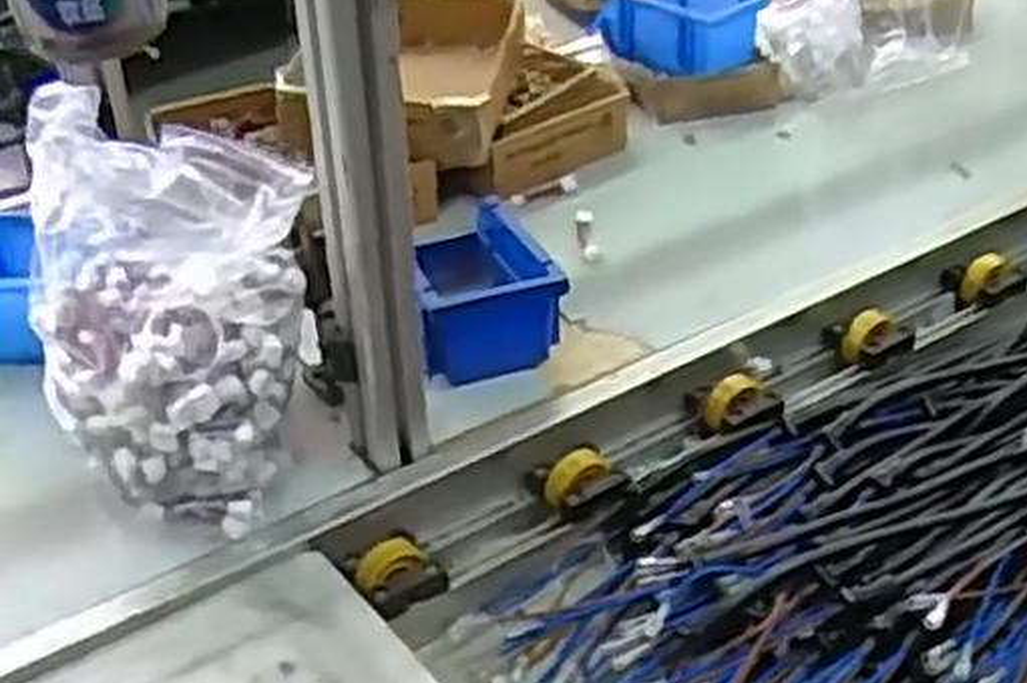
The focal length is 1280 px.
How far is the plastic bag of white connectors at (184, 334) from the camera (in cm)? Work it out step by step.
Edge pixels: (184, 127), (163, 515)
Physical span ≈ 23.4 cm
Apparent span = √((184 - 163)² + (515 - 127)²) = 389 px
Distance = focal length · physical span / apparent span = 1280 · 23.4 / 389 = 77.0 cm
